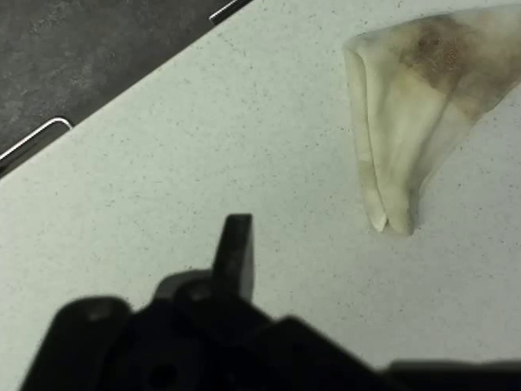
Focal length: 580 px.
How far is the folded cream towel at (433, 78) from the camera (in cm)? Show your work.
True size ~ 13.0 cm
Edges: (373, 30), (482, 117)
Apparent size = sqrt((482 - 373)**2 + (117 - 30)**2) = 139 px
Depth = focal length * true size / apparent size = 580 * 13.0 / 139 = 54.2 cm
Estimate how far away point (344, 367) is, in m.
0.09
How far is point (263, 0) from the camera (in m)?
0.49
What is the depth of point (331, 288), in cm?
57.5
